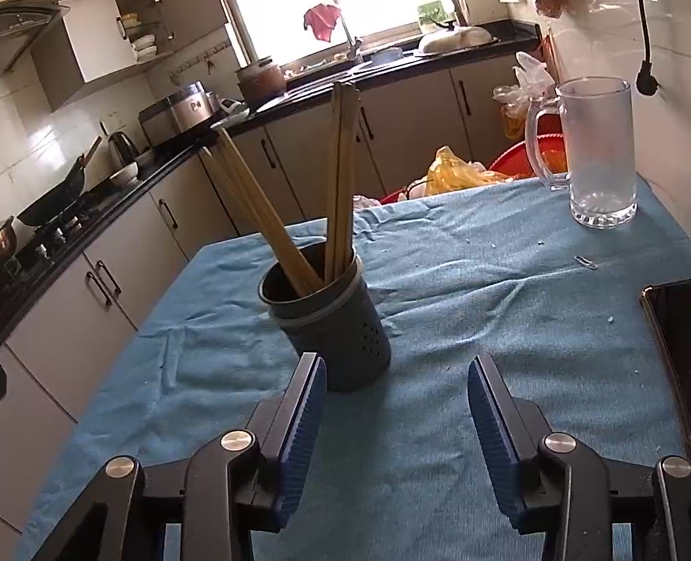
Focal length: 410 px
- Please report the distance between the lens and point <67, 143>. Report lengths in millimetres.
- That's 1501 mm.
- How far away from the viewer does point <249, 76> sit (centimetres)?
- Its depth is about 170.8 cm.
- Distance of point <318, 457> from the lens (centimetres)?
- Its depth is about 29.1 cm.
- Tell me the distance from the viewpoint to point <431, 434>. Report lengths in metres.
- Roughly 0.272 m.
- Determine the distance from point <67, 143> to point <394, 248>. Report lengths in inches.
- I get 71.6 in.
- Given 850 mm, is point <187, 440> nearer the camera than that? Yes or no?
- Yes.
